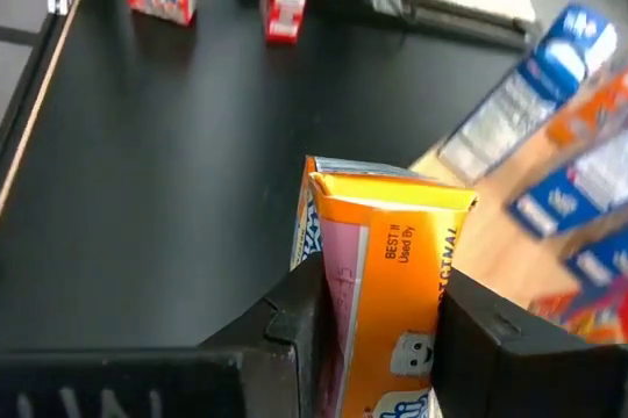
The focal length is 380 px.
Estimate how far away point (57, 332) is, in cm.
31.4
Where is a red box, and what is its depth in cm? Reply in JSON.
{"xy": [278, 33], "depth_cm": 50.8}
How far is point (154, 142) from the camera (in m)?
0.409
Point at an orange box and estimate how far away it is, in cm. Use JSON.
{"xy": [392, 218], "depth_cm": 7.6}
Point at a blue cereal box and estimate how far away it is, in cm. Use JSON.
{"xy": [598, 187], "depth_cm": 24.4}
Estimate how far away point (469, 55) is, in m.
0.634
